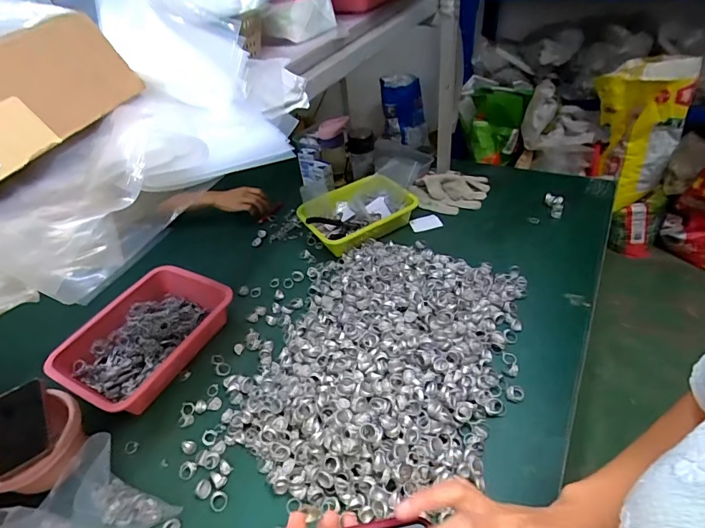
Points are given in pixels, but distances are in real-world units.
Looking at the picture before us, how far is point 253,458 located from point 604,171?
6.014 ft

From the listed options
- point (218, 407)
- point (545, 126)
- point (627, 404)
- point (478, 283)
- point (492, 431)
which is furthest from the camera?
point (545, 126)

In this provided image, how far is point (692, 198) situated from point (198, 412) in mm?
2025

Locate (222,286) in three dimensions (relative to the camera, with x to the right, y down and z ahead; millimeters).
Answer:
(-270, 47, 872)

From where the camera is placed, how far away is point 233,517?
0.609 m

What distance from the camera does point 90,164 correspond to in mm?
392

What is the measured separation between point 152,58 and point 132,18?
0.152 feet

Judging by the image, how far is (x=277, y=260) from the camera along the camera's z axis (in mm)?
1053

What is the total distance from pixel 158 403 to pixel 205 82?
563 mm

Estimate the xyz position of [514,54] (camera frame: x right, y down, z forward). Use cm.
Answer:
(84.8, -109.8, 219.7)

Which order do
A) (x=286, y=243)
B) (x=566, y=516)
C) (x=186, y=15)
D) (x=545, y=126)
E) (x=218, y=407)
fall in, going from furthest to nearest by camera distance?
(x=545, y=126) > (x=286, y=243) > (x=218, y=407) > (x=186, y=15) > (x=566, y=516)

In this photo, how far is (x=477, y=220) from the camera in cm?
106.9

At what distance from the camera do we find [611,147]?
1.786m

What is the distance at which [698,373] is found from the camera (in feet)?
1.085

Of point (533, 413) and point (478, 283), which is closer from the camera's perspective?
point (533, 413)

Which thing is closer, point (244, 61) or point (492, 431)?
point (244, 61)

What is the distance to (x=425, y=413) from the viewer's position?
642 millimetres

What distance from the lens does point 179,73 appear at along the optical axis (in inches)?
21.46

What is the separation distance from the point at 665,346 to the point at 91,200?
6.295 ft

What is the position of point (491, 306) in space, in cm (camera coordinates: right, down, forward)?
(26.9, 8.3, 81.6)

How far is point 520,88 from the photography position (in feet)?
6.866

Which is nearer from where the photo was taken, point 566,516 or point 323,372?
point 566,516

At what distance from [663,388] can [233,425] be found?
1590mm
